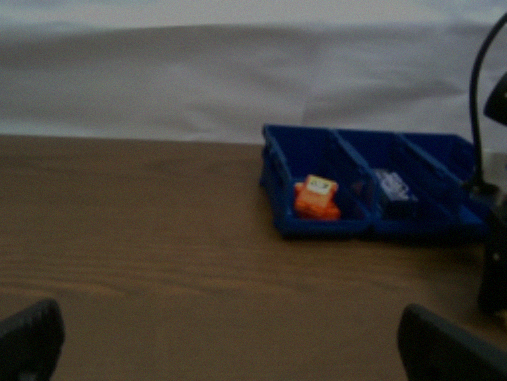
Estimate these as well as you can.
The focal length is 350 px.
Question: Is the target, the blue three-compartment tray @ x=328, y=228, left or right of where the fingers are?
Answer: right

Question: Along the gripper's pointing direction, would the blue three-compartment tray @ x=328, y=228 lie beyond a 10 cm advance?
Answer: Yes.

